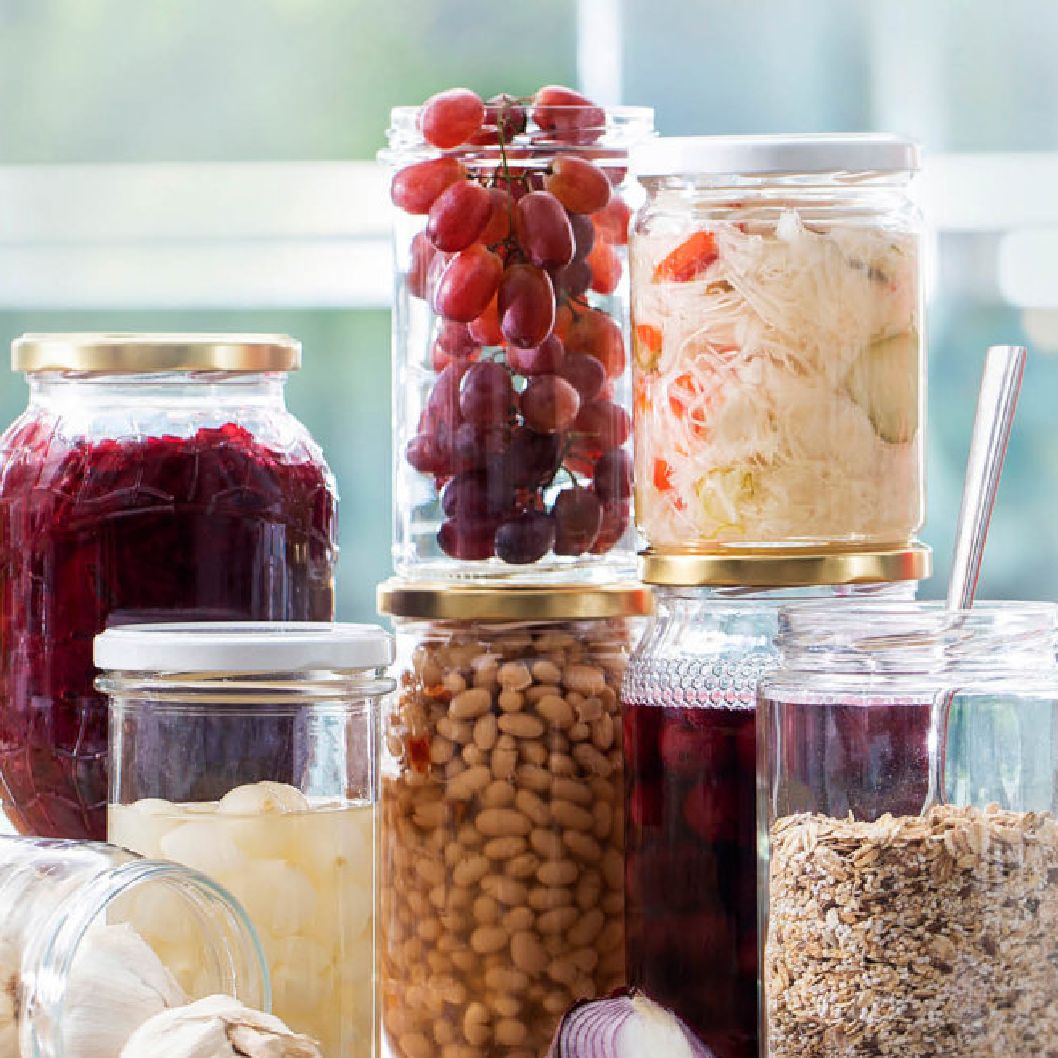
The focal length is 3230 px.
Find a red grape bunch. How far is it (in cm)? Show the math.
Pixel: (520, 323)
Edges: (504, 95), (533, 561)
Size in pixels = sqrt((533 - 504)**2 + (561 - 95)**2) = 467 px
Physical size ~ 14.0 cm
Distance from the camera = focal length * physical size / size in pixels = 3230 * 14.0 / 467 = 96.8 cm
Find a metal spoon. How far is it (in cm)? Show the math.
Pixel: (975, 524)
Edges: (923, 811), (1007, 344)
Size in pixels = sqrt((1007 - 923)**2 + (811 - 344)**2) = 474 px
Physical size ~ 13.4 cm
Distance from the camera = focal length * physical size / size in pixels = 3230 * 13.4 / 474 = 91.3 cm
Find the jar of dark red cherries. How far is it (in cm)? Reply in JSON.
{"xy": [705, 799], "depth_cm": 93.6}
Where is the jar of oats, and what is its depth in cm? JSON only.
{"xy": [922, 883], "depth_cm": 85.7}
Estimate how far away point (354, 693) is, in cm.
91.6
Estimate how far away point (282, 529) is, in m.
0.988
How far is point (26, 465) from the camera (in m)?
0.988
